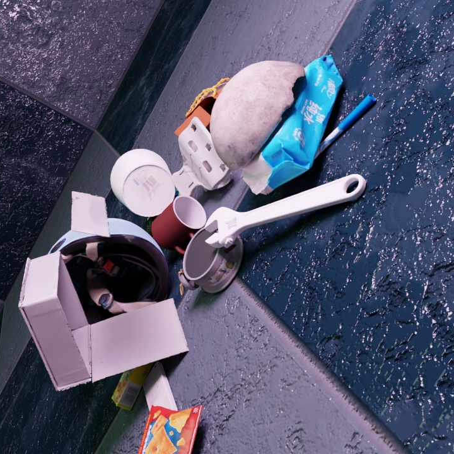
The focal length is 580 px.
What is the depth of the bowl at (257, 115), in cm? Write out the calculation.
Opposite edges: (297, 63), (226, 165)
True span ≈ 18.1 cm
Apparent span = sqrt((297 - 226)^2 + (165 - 63)^2) = 124 px
Depth = focal length * true span / apparent span = 580 * 18.1 / 124 = 84.7 cm
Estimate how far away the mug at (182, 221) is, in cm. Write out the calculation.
Opposite edges: (196, 199), (160, 246)
True span ≈ 11.0 cm
Apparent span = sqrt((196 - 160)^2 + (246 - 199)^2) = 59 px
Depth = focal length * true span / apparent span = 580 * 11.0 / 59 = 108.1 cm
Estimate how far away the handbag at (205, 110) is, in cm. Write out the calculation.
Opposite edges: (229, 78), (176, 135)
True span ≈ 15.7 cm
Apparent span = sqrt((229 - 176)^2 + (135 - 78)^2) = 78 px
Depth = focal length * true span / apparent span = 580 * 15.7 / 78 = 116.7 cm
